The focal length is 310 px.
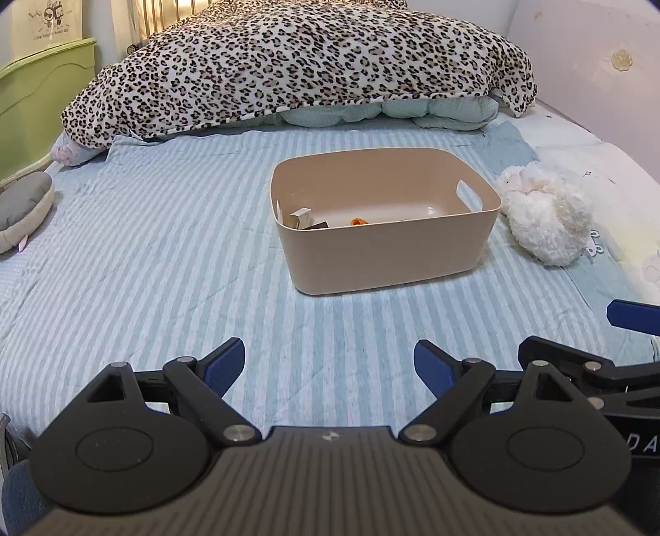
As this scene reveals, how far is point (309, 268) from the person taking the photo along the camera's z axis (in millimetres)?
365

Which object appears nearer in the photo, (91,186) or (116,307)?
(116,307)

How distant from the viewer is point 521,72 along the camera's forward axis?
0.686 meters

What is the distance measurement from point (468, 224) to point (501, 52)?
74.8 centimetres

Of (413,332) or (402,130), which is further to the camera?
(402,130)

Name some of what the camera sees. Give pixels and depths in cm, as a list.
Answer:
- small white box [300, 216]: 47.3 cm
- tan plastic bin [387, 255]: 36.3 cm

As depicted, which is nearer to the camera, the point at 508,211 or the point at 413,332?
the point at 413,332

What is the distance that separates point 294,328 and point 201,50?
84.0 centimetres

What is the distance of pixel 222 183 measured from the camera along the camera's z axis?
61.2 cm

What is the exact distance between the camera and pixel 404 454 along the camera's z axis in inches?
2.09

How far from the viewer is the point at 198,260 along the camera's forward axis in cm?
45.1

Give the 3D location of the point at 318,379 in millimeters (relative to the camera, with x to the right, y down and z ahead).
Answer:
(-14, 121, 326)

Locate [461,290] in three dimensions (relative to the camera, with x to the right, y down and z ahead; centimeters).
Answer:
(18.6, 3.0, 41.5)

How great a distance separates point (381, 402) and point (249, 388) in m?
0.145

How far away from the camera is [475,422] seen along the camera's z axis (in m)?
0.060

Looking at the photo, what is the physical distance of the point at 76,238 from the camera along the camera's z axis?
488mm

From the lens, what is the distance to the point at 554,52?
2.557ft

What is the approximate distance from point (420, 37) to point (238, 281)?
79.5 cm
